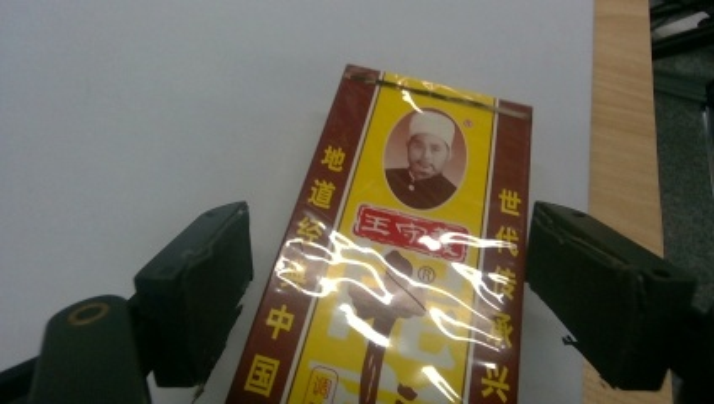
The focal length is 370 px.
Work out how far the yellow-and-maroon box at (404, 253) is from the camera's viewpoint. approximately 89 mm
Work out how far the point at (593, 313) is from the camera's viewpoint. approximately 69 mm
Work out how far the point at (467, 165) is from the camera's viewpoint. approximately 101 mm
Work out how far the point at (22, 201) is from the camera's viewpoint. approximately 115 mm
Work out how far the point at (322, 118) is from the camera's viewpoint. approximately 134 mm
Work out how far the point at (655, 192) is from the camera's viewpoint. approximately 146 mm
